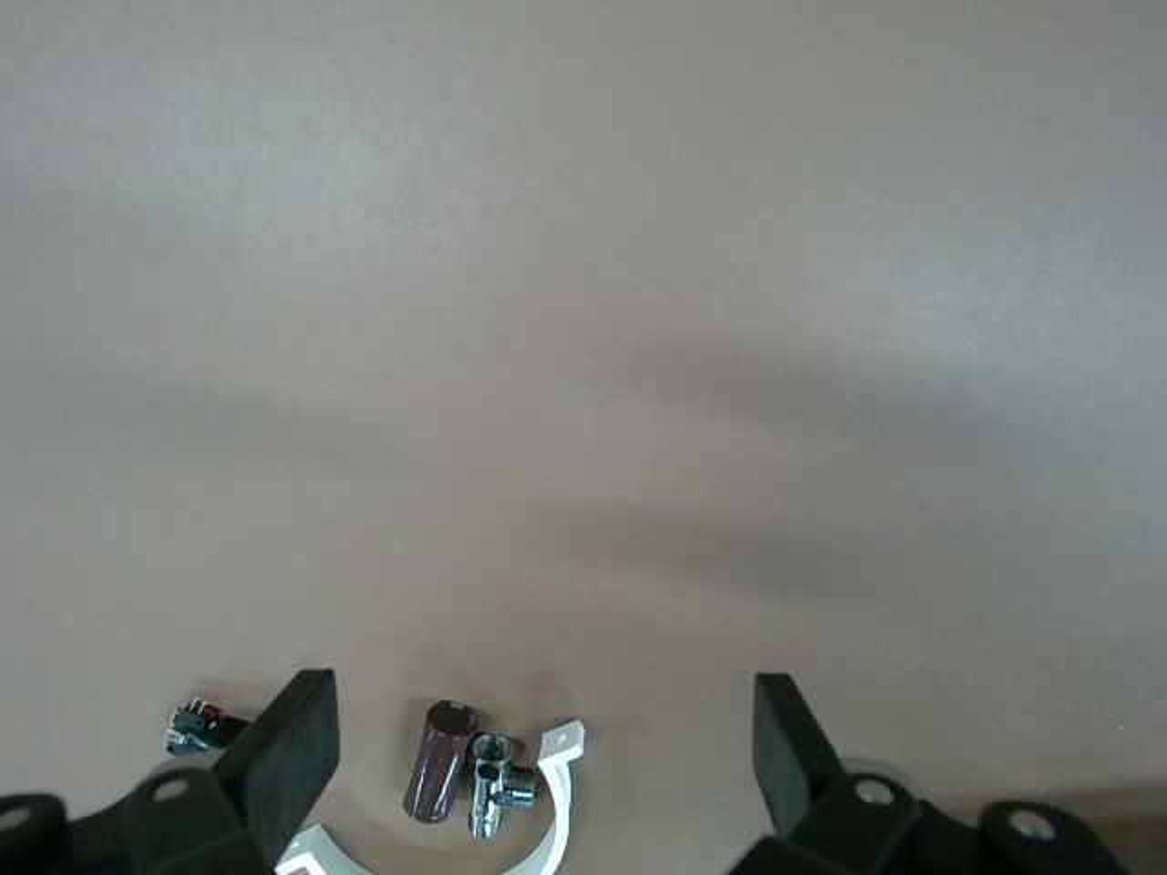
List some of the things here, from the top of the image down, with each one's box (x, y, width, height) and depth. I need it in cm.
- dark brown cylinder: [403, 700, 75, 124], 38.9 cm
- white curved plastic part: [503, 720, 82, 155], 39.6 cm
- silver metal connector: [469, 735, 67, 104], 40.0 cm

